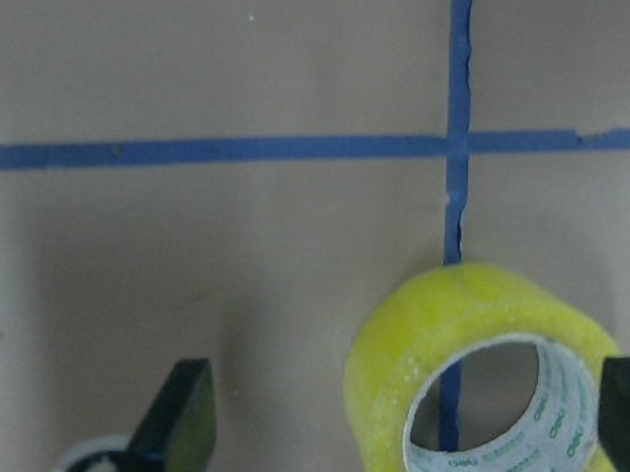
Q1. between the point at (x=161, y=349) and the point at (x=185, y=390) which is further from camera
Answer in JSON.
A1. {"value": "point at (x=161, y=349)"}

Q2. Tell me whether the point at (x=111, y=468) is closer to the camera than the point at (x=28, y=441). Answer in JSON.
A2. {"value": true}

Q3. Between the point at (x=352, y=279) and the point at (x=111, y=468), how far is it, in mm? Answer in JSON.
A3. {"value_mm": 183}

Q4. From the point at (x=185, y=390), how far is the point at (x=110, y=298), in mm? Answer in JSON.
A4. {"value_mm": 144}

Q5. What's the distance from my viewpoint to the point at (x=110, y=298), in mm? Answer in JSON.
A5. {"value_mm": 270}

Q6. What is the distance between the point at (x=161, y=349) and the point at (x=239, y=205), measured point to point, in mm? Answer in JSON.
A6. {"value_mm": 70}

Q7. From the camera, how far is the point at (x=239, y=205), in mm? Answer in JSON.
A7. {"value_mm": 267}

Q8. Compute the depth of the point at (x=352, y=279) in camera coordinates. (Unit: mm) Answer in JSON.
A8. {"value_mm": 281}

